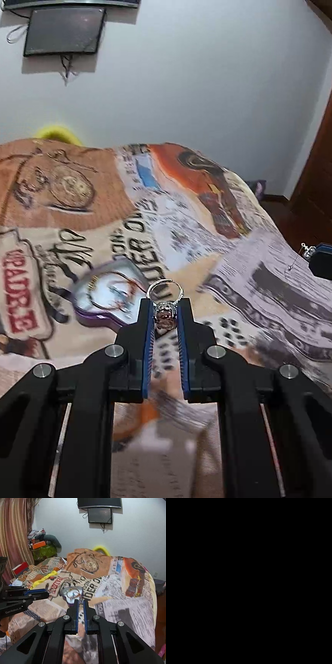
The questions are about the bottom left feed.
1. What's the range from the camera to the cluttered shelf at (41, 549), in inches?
Estimated at 52.5 in.
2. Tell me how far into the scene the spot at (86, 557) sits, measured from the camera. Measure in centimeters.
Around 66.3 cm.
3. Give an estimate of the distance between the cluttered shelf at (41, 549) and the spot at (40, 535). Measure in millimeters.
Roughly 311 mm in a straight line.
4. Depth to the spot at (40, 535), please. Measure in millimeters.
1248 mm.
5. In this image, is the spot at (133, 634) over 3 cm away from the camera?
yes
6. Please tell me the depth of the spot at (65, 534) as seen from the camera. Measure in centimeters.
Close to 143.5 cm.
